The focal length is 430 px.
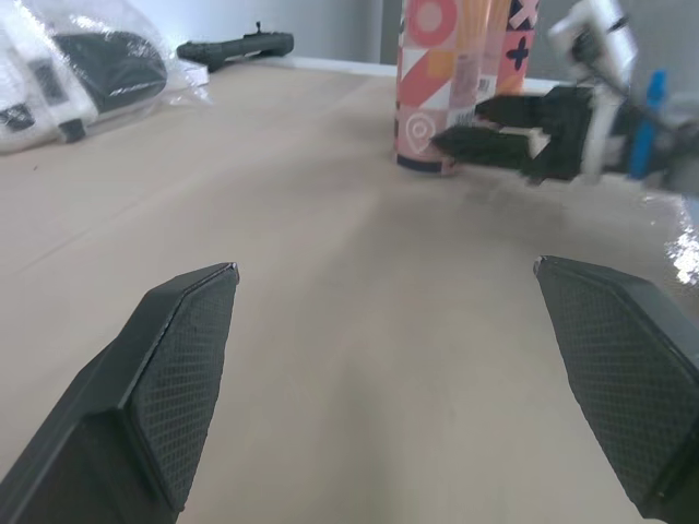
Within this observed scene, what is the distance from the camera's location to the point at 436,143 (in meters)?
0.352

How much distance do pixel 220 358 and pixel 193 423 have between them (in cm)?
1.7

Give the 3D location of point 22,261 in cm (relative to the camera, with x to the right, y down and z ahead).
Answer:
(-19.9, 0.2, 25.9)

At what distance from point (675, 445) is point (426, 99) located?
329 mm

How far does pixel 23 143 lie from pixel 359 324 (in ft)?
1.276

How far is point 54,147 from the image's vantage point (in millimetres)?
430

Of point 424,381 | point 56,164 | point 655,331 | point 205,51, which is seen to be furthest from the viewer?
point 205,51

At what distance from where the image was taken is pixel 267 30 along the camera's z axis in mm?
1003

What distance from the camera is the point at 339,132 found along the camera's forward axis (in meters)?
0.457

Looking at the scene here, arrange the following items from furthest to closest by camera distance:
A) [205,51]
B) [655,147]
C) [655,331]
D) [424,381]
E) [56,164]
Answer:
[205,51]
[56,164]
[655,147]
[424,381]
[655,331]

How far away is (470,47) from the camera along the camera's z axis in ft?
1.084

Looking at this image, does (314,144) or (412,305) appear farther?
(314,144)

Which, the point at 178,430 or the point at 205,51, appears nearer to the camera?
the point at 178,430

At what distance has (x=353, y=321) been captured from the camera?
21.6 cm

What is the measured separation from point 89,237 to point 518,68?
1.411ft

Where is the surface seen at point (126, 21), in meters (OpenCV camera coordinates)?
(-0.264, -0.279, 0.503)

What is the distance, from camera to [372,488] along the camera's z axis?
0.147 metres

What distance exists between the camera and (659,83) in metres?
0.269

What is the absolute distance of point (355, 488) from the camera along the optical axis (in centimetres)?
14.6

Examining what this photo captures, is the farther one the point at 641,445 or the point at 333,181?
the point at 333,181

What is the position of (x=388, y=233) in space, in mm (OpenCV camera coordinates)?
(26, -17, 288)

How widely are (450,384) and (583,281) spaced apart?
0.115 m

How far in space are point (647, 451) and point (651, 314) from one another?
2.1cm
